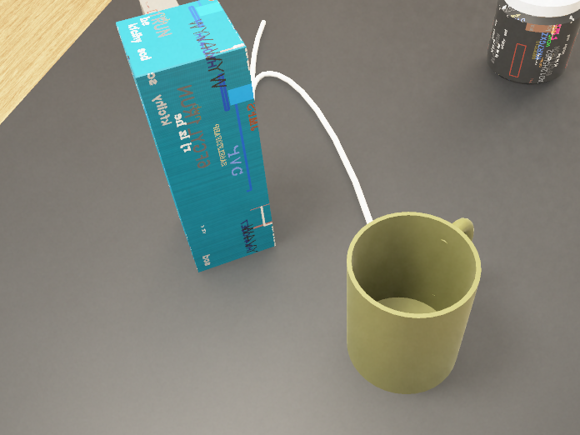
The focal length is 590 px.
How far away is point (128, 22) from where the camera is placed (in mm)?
404

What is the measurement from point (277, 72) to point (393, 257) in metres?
0.332

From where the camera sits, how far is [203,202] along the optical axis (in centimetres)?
45.8

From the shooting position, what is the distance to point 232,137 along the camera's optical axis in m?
0.423

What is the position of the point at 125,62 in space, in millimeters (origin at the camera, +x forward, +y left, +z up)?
(738, 204, 192)

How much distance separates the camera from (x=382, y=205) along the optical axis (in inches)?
21.74

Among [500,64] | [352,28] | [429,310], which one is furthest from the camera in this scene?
[352,28]

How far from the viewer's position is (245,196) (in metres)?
0.470

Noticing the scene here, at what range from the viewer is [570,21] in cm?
59.2

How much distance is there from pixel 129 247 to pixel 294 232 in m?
0.151

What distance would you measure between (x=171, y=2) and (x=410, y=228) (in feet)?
1.632

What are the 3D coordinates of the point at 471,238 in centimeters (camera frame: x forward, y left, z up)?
(44.0, -13.4, -1.6)

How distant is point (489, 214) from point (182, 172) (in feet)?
0.921

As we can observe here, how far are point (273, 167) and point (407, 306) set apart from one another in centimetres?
20.5

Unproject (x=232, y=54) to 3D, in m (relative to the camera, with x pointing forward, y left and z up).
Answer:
(0.376, 0.036, 0.103)

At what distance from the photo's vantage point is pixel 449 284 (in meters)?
0.432

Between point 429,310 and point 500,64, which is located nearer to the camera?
point 429,310

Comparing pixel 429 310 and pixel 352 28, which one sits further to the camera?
pixel 352 28

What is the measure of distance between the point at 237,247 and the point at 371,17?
1.340ft

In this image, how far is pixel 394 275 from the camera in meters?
0.457

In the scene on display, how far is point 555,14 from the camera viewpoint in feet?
1.923

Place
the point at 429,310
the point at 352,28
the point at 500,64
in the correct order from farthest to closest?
the point at 352,28 → the point at 500,64 → the point at 429,310
